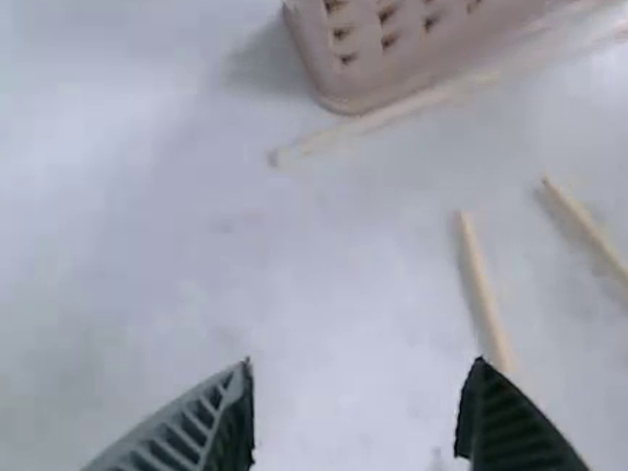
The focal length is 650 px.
Question: How far back from the lens is the chopstick located at (479, 287)?
Answer: About 22.9 cm.

Question: Find the difference in distance from the camera, the point at (97, 94) versus the point at (57, 415).
Answer: About 5.1 cm.

Question: How far are the point at (97, 94) and the chopstick located at (479, 287) from each other?
Answer: About 18.8 cm.

Question: What's the distance from my viewpoint to the point at (52, 290)?
Answer: About 26.6 cm.

Question: I need to know which is nearer the camera, the point at (425, 65) or the point at (196, 434).
Answer: The point at (196, 434).

Question: Looking at this photo, what's the depth of the point at (505, 154)?
Answer: About 24.4 cm.

Question: How far is the point at (203, 358) from where the picture was taken?
Answer: About 24.2 cm.

